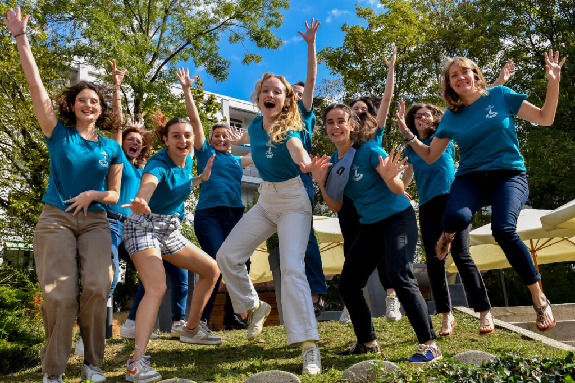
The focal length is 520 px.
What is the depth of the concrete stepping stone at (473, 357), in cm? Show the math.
Edge pixels: (451, 356), (491, 358)
Actual size ≈ 25.8 cm
Size in pixels = √((491 - 451)² + (358 - 356)²) = 40 px
Depth = focal length × actual size / size in pixels = 520 × 25.8 / 40 = 335.4 cm
